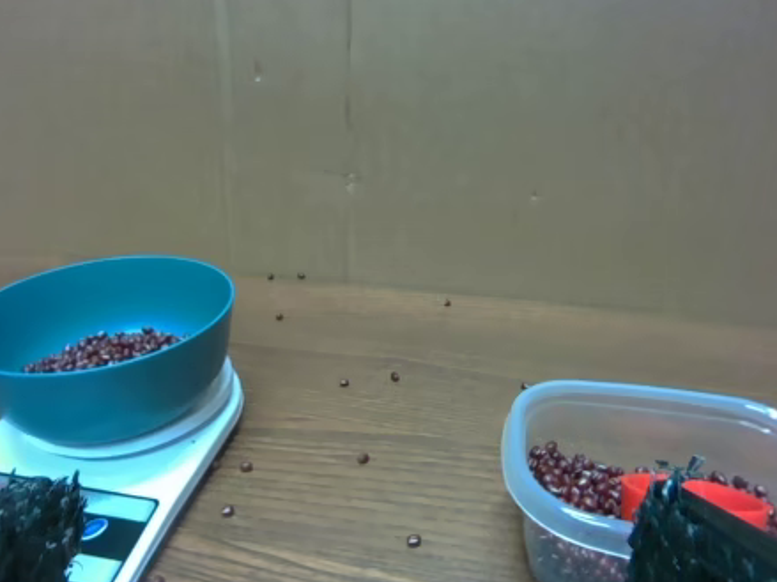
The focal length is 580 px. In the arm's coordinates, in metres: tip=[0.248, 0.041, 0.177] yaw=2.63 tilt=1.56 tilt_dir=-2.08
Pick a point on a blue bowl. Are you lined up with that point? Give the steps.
Blue bowl: pixel (96, 405)
Where the gripper would land if lowered vertically: below the picture
Gap right in the picture: about -0.143 m
Gap up in the picture: about 0.183 m
Picture right, in the arm's axes = (cos(yaw), sin(yaw)) = (cos(2.63), sin(2.63)) = (-0.872, 0.490)
Picture up, in the arm's axes = (-sin(yaw), cos(yaw)) = (-0.490, -0.872)
Move = gap right * picture right + gap up * picture up = -0.143 * (-0.872, 0.490) + 0.183 * (-0.490, -0.872) = (0.035, -0.230) m
Target = tip + move = (0.248, 0.041) + (0.035, -0.230) = (0.283, -0.189) m
Distance to move = sqrt(0.035^2 + (-0.230)^2) = 0.233 m
Lined up (within 0.02 m)? 0.233 >= 0.02, so no
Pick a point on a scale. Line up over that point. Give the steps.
Scale: pixel (144, 471)
Where the gripper would land if lowered vertically: below the picture
Gap right in the picture: about -0.129 m
Gap up in the picture: about 0.193 m
Picture right, in the arm's axes = (cos(yaw), sin(yaw)) = (cos(2.63), sin(2.63)) = (-0.872, 0.490)
Picture up, in the arm's axes = (-sin(yaw), cos(yaw)) = (-0.490, -0.872)
Move = gap right * picture right + gap up * picture up = -0.129 * (-0.872, 0.490) + 0.193 * (-0.490, -0.872) = (0.018, -0.232) m
Target = tip + move = (0.248, 0.041) + (0.018, -0.232) = (0.266, -0.191) m
Distance to move = sqrt(0.018^2 + (-0.232)^2) = 0.233 m
Lined up already (within 0.02 m)? 0.233 >= 0.02, so no
